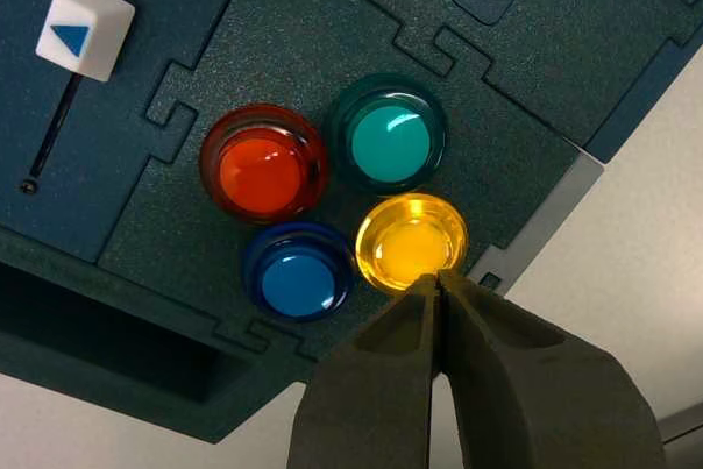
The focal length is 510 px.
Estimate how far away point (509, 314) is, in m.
0.103
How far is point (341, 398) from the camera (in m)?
0.073
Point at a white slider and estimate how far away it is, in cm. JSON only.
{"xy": [84, 27], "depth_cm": 10.3}
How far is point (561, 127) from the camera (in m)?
0.142
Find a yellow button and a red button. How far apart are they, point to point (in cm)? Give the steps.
Yellow button: pixel (410, 241), depth ≈ 14.2 cm
Red button: pixel (263, 163), depth ≈ 12.6 cm
Difference in the image plane ≈ 4.2 cm
Depth difference = 14.2 − 12.6 = 1.6 cm
Distance = √(difference in the image plane² + depth difference²) = √(4.2² + 1.6²) = 4.5 cm
